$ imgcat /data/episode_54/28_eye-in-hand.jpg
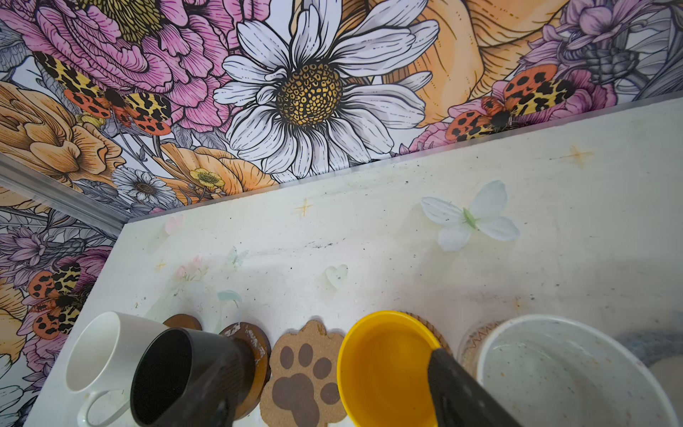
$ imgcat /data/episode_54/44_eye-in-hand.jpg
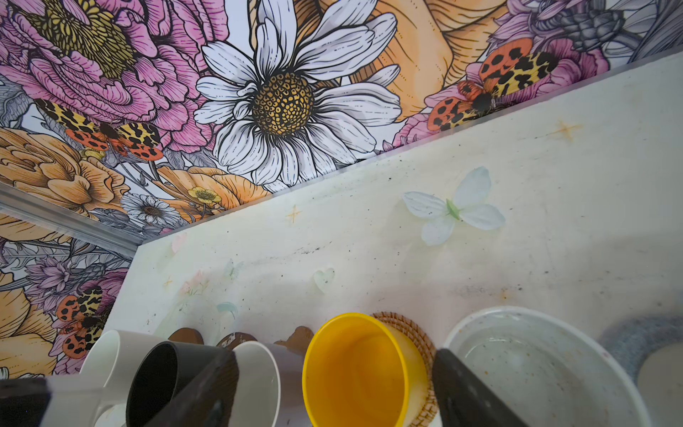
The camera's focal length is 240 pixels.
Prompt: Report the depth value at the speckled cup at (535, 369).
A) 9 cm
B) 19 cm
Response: B) 19 cm

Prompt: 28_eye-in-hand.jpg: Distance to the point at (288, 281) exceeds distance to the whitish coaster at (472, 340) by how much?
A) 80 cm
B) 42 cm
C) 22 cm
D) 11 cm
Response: D) 11 cm

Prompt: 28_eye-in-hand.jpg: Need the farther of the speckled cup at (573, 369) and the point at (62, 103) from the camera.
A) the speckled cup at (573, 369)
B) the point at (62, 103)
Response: B) the point at (62, 103)

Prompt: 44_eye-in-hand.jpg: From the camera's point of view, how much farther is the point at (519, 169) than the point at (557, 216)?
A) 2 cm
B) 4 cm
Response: B) 4 cm

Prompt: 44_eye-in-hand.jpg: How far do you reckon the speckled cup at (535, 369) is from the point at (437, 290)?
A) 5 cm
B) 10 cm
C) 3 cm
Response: B) 10 cm

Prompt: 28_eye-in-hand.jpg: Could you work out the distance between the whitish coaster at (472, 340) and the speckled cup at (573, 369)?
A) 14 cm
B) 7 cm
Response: B) 7 cm

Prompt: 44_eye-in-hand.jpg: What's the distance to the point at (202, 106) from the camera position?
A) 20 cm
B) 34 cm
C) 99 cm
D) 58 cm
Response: B) 34 cm

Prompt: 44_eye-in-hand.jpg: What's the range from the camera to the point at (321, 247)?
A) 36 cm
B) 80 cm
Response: A) 36 cm

